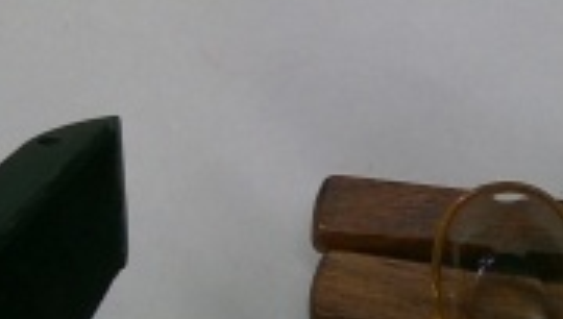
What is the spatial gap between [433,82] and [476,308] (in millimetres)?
64

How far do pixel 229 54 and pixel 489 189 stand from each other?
8.4cm

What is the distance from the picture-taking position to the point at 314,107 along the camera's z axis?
0.170 meters

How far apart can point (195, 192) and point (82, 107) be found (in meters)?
0.045

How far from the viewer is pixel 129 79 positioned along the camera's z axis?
187mm

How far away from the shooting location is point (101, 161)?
0.280 ft

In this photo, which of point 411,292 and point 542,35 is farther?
point 542,35

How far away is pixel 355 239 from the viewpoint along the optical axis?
138 mm

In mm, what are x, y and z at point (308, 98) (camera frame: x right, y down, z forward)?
(7, -16, 172)

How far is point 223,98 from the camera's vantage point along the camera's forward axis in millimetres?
177

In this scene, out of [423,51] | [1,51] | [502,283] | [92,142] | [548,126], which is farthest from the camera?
[1,51]

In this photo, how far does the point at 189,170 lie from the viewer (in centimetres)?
16.6

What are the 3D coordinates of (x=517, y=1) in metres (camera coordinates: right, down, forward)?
(0.065, -0.043, 0.180)

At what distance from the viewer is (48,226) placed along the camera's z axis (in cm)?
7.3

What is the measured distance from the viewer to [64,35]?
20.1 cm

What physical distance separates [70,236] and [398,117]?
0.334 feet

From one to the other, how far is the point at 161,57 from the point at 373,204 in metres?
0.081

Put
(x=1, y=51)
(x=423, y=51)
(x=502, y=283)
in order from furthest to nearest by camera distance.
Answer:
1. (x=1, y=51)
2. (x=423, y=51)
3. (x=502, y=283)

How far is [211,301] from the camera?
145mm

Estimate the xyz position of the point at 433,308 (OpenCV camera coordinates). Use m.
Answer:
(0.028, 0.027, 0.127)

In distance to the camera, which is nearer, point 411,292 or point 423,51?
point 411,292

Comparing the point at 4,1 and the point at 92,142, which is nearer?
the point at 92,142

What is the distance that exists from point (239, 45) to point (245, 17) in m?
0.011
